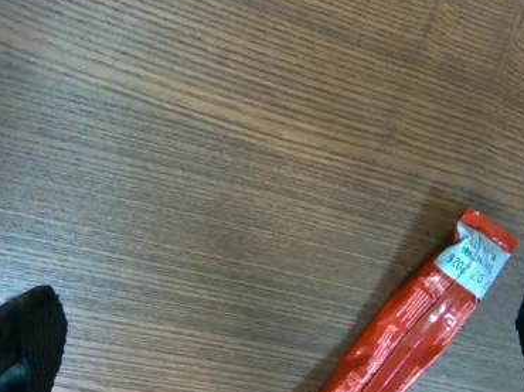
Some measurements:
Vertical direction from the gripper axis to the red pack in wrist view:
Down.
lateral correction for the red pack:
Right.
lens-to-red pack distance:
20 centimeters.
